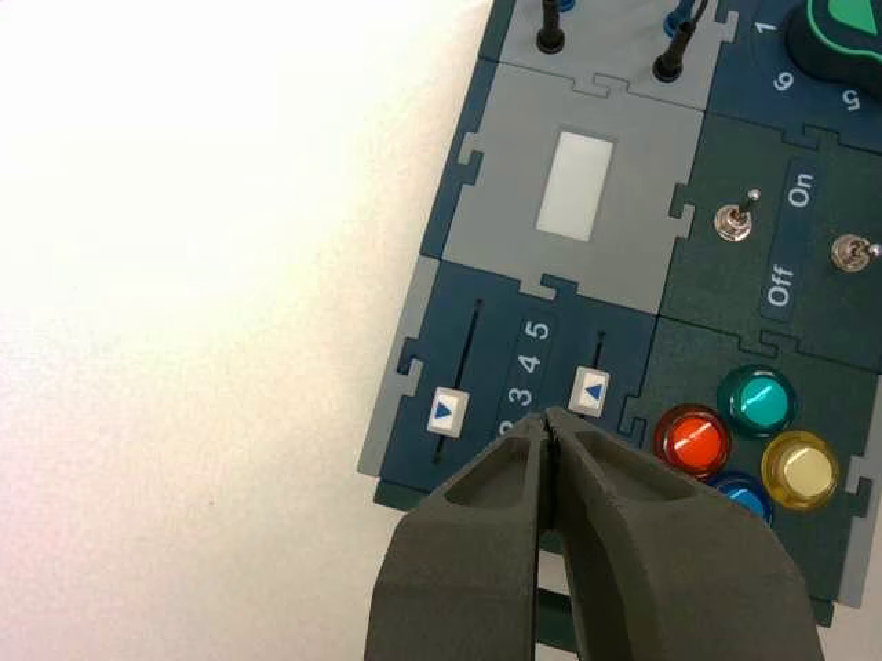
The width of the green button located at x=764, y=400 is 2 centimetres.
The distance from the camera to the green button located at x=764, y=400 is 25 centimetres.
